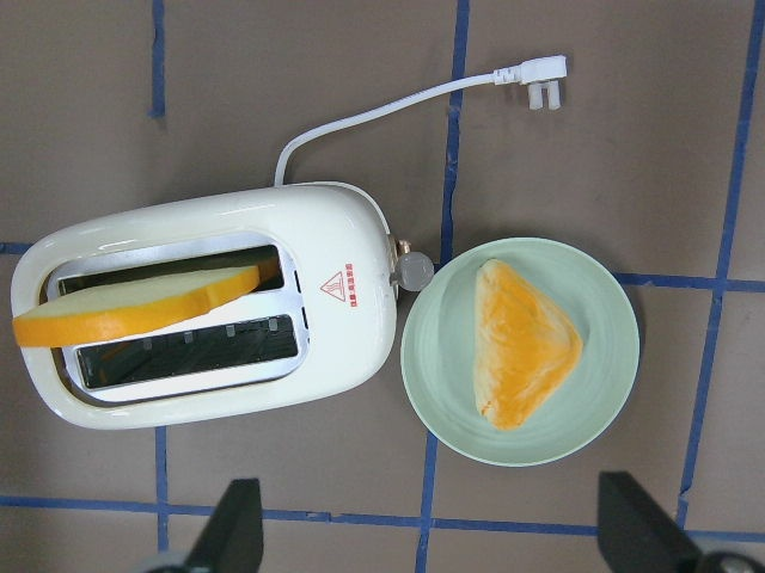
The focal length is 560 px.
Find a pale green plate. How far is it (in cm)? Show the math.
Position in the image: (598, 411)
Edge pixels: (401, 352), (640, 352)
Apparent size = 640 − 401 = 239 px
Physical size ≈ 20.1 cm
Depth = focal length × physical size / apparent size = 560 × 20.1 / 239 = 47.1 cm
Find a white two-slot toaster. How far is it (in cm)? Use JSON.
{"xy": [202, 227], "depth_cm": 31.4}
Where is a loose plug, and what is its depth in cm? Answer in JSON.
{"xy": [539, 85], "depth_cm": 43.4}
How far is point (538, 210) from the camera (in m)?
0.47
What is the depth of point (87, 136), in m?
0.46
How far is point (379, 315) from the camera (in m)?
0.32
